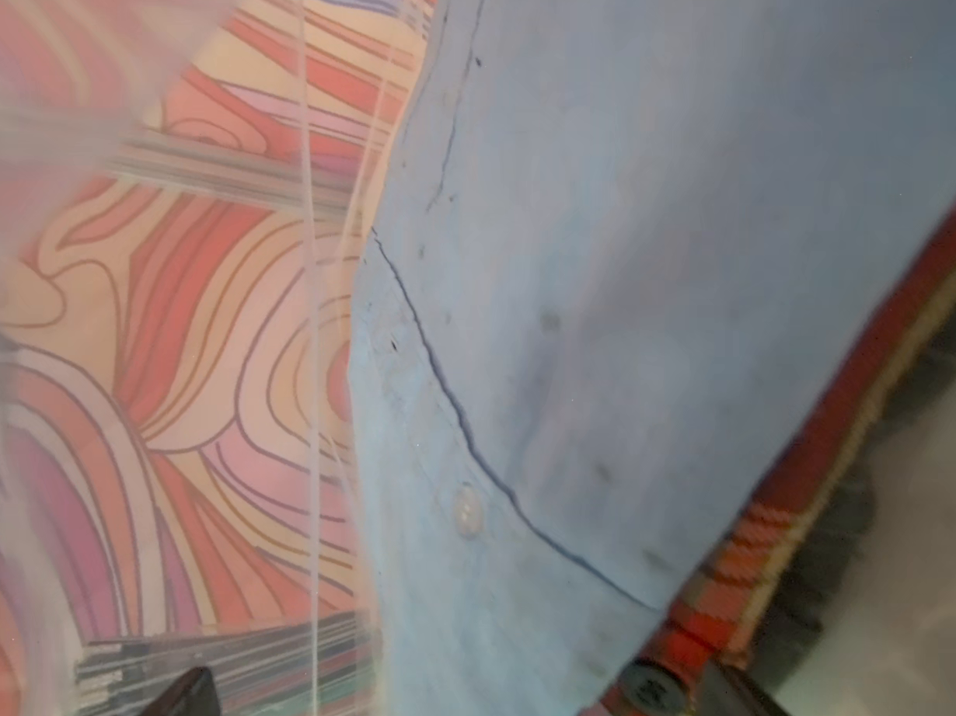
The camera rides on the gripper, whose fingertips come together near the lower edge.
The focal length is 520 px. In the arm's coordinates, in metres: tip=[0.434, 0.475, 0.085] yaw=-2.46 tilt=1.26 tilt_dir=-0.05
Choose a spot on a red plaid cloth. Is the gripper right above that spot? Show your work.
Red plaid cloth: pixel (697, 626)
Spot straight below the gripper: (594, 680)
Error right in the picture ≈ 0.019 m
Error up in the picture ≈ 0.012 m
Picture right, in the arm's axes = (cos(yaw), sin(yaw)) = (cos(-2.46), sin(-2.46)) = (-0.777, -0.630)
Picture up, in the arm's axes = (-sin(yaw), cos(yaw)) = (0.630, -0.777)
Move = error right × picture right + error up × picture up = 0.019 × (-0.777, -0.630) + 0.012 × (0.630, -0.777) = (-0.007, -0.021) m
New position = tip + move = (0.434, 0.475) + (-0.007, -0.021) = (0.427, 0.454) m
Distance to move = √((-0.007)² + (-0.021)²) = 0.022 m
Lined up (within 0.02 m)? 0.022 ≥ 0.02, so no
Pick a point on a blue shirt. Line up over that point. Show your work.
Blue shirt: pixel (674, 255)
Spot straight below the gripper: (594, 680)
Error right in the picture ≈ 0.036 m
Error up in the picture ≈ 0.068 m
Picture right, in the arm's axes = (cos(yaw), sin(yaw)) = (cos(-2.46), sin(-2.46)) = (-0.777, -0.630)
Picture up, in the arm's axes = (-sin(yaw), cos(yaw)) = (0.630, -0.777)
Move = error right × picture right + error up × picture up = 0.036 × (-0.777, -0.630) + 0.068 × (0.630, -0.777) = (0.015, -0.076) m
New position = tip + move = (0.434, 0.475) + (0.015, -0.076) = (0.449, 0.399) m
Distance to move = √(0.015² + (-0.076)²) = 0.077 m
Lined up before moving (within 0.02 m)? 0.077 ≥ 0.02, so no
